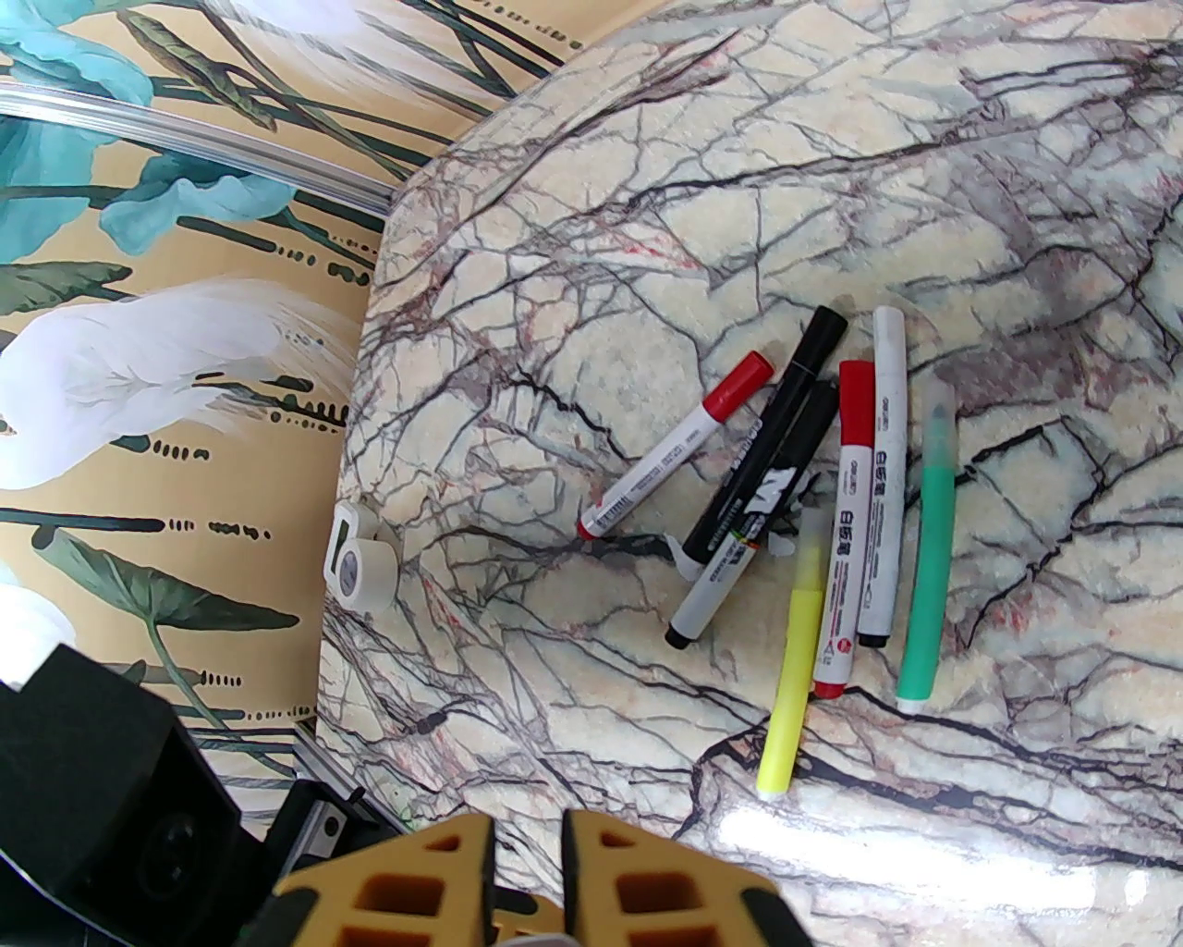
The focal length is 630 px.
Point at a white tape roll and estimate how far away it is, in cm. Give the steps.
Position in the image: (367, 563)
Edges: (362, 612), (372, 540)
Size in the image = √((372 − 362)² + (612 − 540)²) = 73 px
Actual size ≈ 6.6 cm
Depth = focal length × actual size / size in the image = 630 × 6.6 / 73 = 57.0 cm
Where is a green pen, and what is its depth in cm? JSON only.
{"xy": [938, 468], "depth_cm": 20.5}
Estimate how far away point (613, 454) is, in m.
0.37
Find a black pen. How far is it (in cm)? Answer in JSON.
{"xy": [823, 333], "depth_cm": 25.5}
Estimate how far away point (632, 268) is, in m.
0.38
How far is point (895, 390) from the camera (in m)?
0.22
